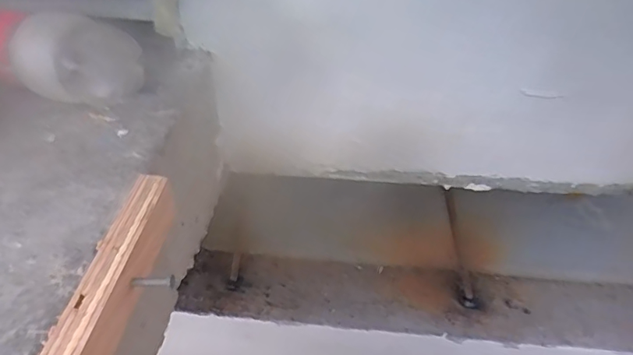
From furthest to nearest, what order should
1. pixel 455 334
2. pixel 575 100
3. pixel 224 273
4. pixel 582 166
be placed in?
pixel 224 273 > pixel 455 334 > pixel 582 166 > pixel 575 100

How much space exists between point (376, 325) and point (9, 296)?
527 mm

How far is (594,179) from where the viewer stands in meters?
0.490

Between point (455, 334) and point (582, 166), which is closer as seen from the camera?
point (582, 166)

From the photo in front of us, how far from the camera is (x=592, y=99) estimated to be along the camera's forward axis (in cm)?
43.1

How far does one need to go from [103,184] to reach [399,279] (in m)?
0.535

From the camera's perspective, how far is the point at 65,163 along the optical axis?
13.17 inches

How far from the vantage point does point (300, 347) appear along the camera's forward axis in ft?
2.473

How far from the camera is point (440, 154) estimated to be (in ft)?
1.611

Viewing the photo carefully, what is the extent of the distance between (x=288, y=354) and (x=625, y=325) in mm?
494

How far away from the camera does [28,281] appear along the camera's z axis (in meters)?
0.265

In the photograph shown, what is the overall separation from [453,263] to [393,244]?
0.099 m

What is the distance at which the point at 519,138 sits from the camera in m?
0.473

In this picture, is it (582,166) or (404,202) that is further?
(404,202)

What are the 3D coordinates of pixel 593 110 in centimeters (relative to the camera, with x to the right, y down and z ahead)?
(24.5, -5.9, 44.1)

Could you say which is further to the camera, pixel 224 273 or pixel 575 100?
pixel 224 273

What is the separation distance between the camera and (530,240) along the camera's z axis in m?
0.715

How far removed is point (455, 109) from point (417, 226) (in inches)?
12.37

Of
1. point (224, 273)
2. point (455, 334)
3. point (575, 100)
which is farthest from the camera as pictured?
point (224, 273)

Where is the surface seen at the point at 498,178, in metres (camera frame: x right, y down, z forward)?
(0.182, 0.001, 0.499)

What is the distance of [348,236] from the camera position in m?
0.763

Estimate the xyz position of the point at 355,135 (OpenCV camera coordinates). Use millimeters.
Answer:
(37, -41, 482)

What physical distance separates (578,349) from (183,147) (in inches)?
23.88
